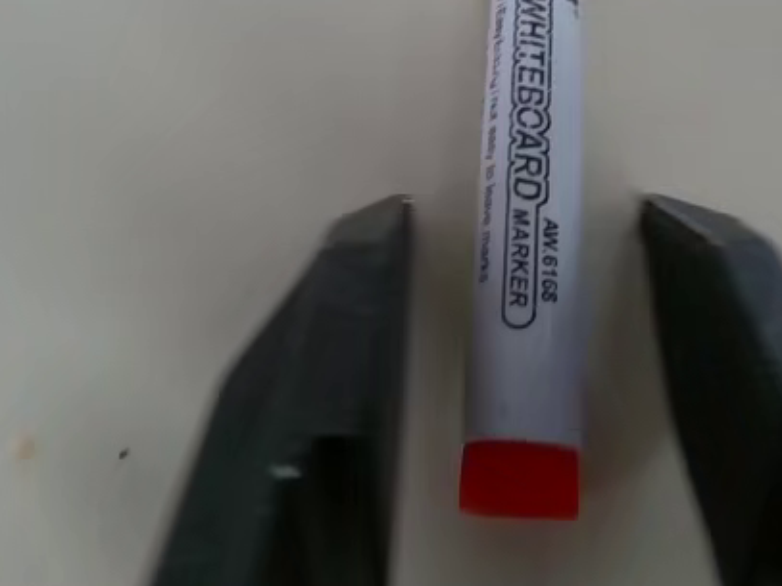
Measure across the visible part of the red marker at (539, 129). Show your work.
True size ≈ 1.4 cm
Edges: (482, 127), (580, 132)
Size in pixels = √((580 − 482)² + (132 − 127)²) = 98 px
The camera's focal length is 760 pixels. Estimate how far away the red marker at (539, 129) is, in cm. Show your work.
Distance from the camera = focal length × true size / size in pixels = 760 × 1.4 / 98 = 10.9 cm
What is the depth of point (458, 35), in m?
0.113
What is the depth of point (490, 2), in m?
0.116
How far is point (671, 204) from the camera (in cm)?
10.3
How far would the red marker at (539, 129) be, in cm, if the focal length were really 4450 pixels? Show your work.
Distance from the camera = focal length × true size / size in pixels = 4450 × 1.4 / 98 = 63.6 cm
